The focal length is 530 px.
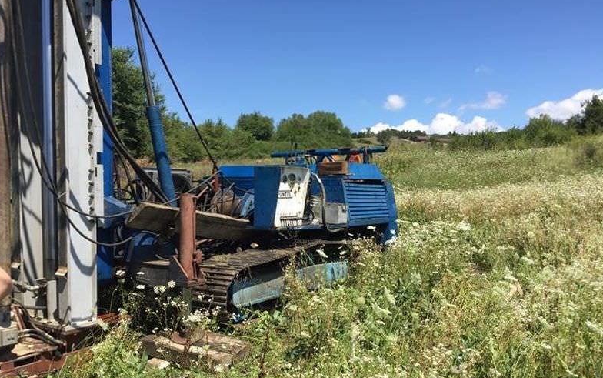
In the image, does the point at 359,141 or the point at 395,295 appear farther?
the point at 359,141

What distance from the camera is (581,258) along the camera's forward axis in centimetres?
517

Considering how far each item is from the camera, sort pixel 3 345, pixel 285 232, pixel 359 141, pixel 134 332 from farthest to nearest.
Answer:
pixel 359 141
pixel 285 232
pixel 134 332
pixel 3 345

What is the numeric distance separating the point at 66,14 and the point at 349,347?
3.07 metres

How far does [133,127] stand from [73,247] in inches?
1027

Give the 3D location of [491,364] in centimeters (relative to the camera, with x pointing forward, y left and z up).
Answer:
(327, -118, -108)

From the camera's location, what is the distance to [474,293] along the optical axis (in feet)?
13.0

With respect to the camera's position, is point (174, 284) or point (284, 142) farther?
point (284, 142)

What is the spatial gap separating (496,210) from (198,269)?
752 cm

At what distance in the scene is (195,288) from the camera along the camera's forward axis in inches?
163

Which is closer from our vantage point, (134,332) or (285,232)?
(134,332)

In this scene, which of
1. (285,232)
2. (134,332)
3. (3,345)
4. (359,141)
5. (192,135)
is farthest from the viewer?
(359,141)

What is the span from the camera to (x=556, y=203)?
9.22m

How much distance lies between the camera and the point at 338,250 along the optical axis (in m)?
6.10

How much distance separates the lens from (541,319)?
10.6ft

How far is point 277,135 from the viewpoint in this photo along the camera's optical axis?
76.6 metres

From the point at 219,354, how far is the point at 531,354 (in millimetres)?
2006

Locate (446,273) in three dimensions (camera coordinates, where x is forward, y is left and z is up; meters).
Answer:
(5.02, -1.38, -0.80)

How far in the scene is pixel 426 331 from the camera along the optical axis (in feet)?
13.0

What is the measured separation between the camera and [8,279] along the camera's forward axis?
1778 mm

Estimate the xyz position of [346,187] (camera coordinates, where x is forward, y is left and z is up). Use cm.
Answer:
(588, -50, 2)

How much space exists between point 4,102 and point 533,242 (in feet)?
21.1

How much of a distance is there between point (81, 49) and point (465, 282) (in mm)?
3821
